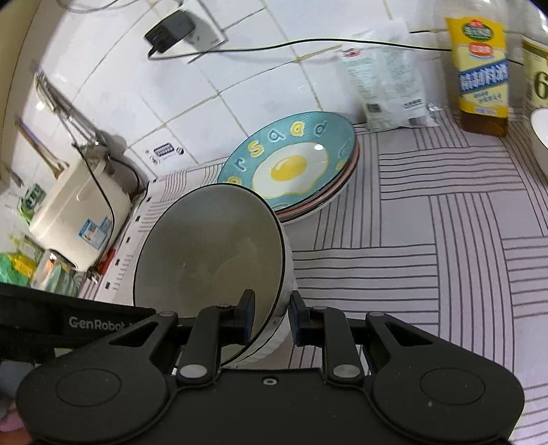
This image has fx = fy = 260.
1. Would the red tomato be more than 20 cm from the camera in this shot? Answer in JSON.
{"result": null}
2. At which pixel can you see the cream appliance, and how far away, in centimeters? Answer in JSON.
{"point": [79, 213], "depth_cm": 46}
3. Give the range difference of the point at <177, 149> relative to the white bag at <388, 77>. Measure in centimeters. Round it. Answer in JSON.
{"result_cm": 26}
